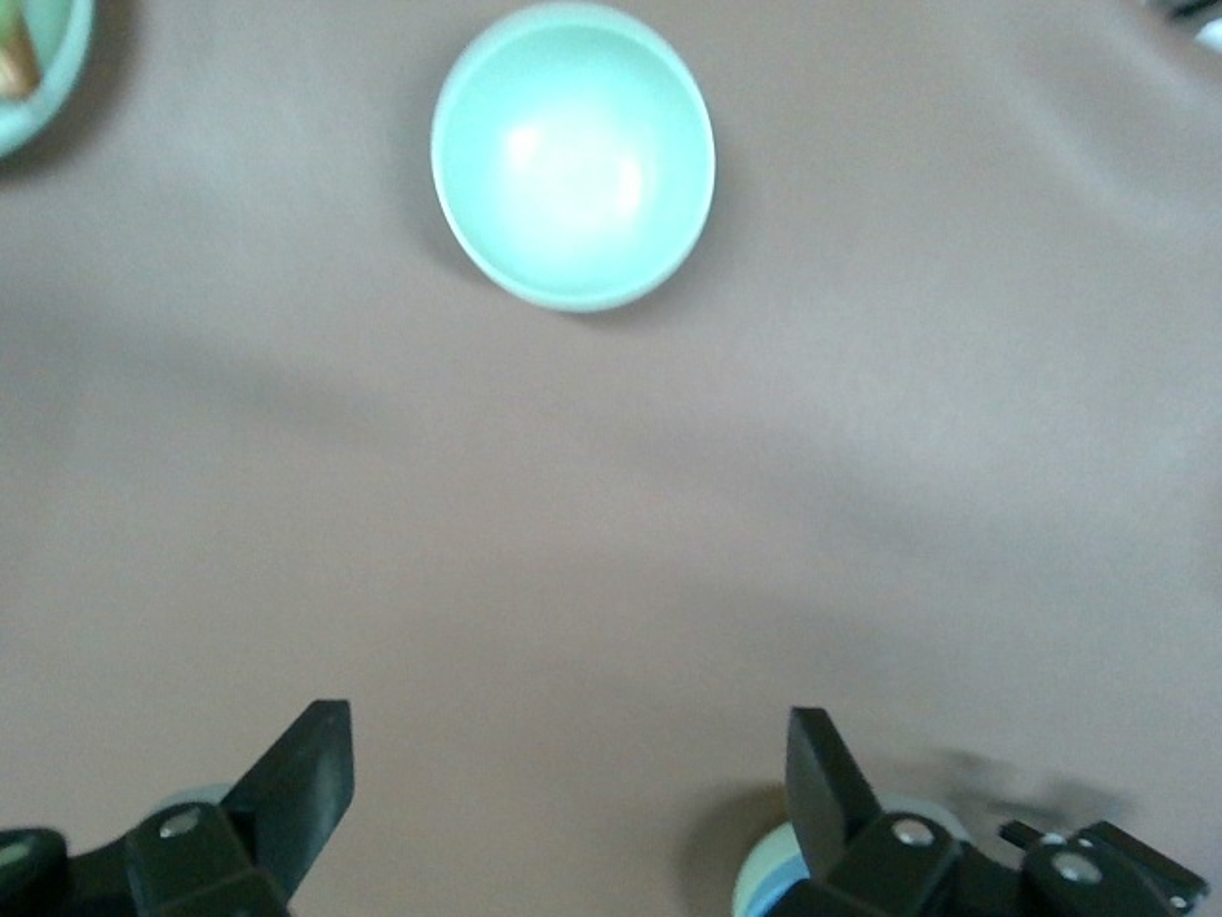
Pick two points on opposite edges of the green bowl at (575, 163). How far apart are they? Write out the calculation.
Physical size ~ 13.4 cm
Opposite edges: (432, 156), (713, 156)
Size in the image = 713 - 432 = 281 px
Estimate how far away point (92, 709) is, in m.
0.444
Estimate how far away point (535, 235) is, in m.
0.398
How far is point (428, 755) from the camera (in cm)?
47.1
